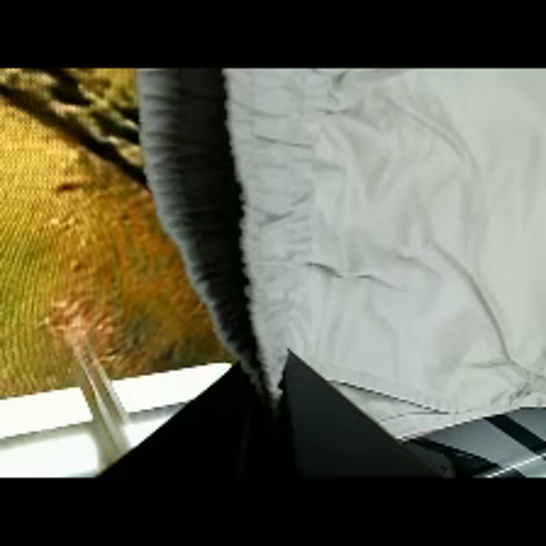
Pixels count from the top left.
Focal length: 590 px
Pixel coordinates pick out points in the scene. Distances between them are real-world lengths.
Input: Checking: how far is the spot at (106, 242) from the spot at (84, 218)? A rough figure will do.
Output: 1 cm
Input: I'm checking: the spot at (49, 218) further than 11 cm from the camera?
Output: Yes
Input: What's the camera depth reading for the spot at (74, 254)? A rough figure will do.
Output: 17 cm
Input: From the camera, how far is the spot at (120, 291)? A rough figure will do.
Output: 18 cm
